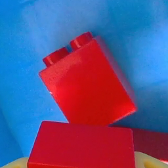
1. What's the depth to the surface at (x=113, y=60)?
135 mm.
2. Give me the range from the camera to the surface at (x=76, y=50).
117 mm.
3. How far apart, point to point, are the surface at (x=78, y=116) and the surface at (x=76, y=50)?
32 mm.
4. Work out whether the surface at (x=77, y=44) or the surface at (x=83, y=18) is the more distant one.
The surface at (x=83, y=18).
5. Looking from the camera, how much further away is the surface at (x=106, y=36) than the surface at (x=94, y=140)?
61 mm.
